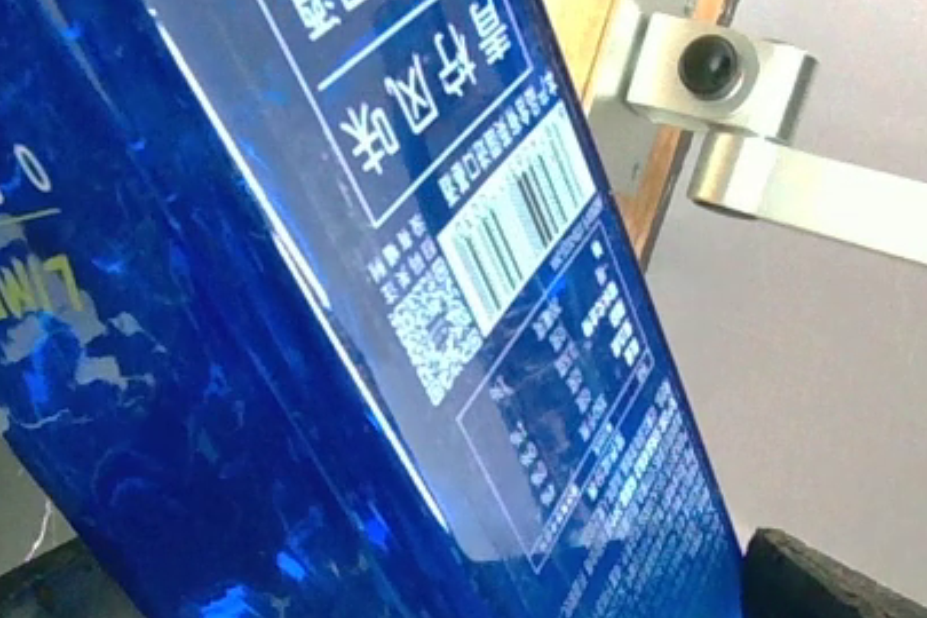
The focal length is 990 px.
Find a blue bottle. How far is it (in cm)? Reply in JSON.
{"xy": [161, 106], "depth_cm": 7.2}
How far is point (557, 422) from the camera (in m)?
0.108
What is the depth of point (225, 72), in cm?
7.3
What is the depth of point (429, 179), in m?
0.091
